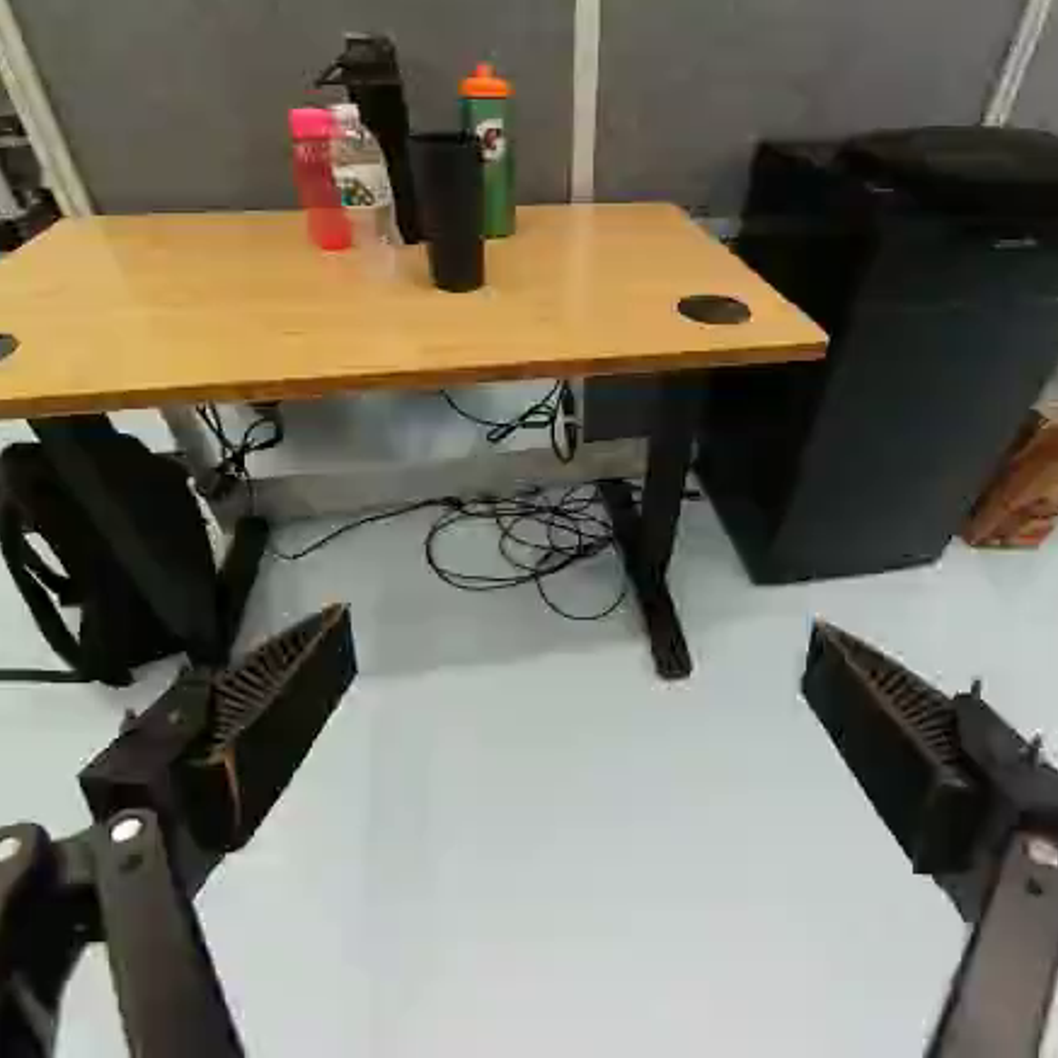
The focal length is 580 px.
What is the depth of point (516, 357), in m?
0.625
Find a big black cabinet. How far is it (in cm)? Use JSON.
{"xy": [918, 381], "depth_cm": 98.4}
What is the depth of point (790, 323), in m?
0.715
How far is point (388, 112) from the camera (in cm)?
76.7
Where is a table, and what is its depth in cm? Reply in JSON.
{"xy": [579, 320], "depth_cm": 69.9}
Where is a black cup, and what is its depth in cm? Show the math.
Position in the image: (451, 223)
Endpoints: (421, 213), (483, 209)
Apparent size = √((483 - 421)² + (213 - 209)²) = 62 px
Physical size ≈ 7.4 cm
Distance = focal length × physical size / apparent size = 580 × 7.4 / 62 = 69.2 cm
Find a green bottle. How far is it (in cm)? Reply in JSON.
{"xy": [499, 161], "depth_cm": 84.8}
